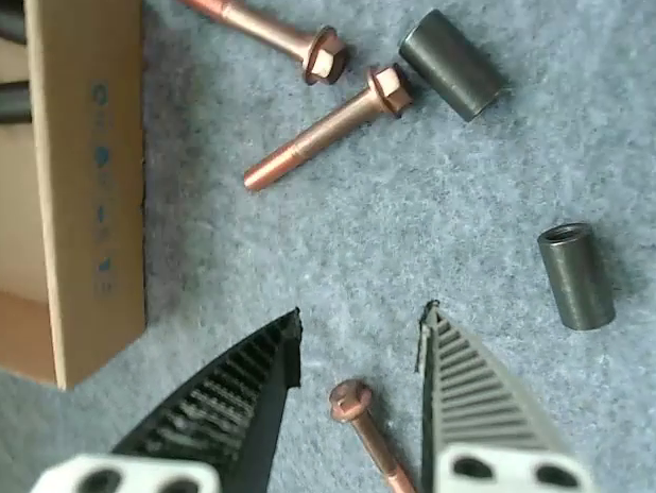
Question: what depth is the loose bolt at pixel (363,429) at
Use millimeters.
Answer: Looks like 214 mm.

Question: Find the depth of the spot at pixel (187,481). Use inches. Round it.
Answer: I'd say 3 in.

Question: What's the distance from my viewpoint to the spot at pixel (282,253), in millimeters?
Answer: Estimated at 212 mm.

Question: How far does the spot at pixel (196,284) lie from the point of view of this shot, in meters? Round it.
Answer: 0.23 m from the camera.

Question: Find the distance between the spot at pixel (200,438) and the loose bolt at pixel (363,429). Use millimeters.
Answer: 142 mm or so.

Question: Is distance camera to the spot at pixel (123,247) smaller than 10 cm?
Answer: no

